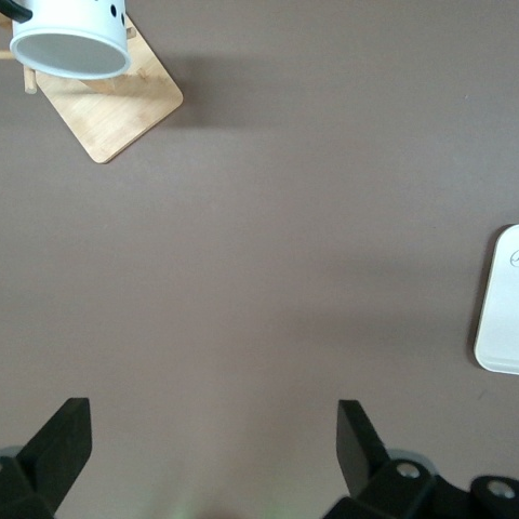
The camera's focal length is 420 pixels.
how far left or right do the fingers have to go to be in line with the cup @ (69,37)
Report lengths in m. Left 0.124 meters
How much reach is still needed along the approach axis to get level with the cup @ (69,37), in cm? About 18.3 centimeters
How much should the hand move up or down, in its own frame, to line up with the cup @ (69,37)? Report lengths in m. Up 0.225 meters
